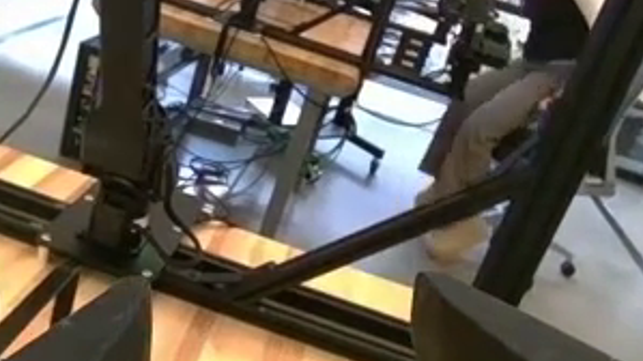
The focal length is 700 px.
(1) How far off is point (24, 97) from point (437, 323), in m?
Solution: 3.409 metres
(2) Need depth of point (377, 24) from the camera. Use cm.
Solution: 210.9 centimetres
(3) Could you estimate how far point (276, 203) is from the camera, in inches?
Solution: 84.5 inches
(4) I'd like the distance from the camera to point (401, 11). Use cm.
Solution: 229.0 centimetres
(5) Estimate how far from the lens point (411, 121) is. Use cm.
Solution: 424.0 centimetres
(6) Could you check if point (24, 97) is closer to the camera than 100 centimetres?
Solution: no
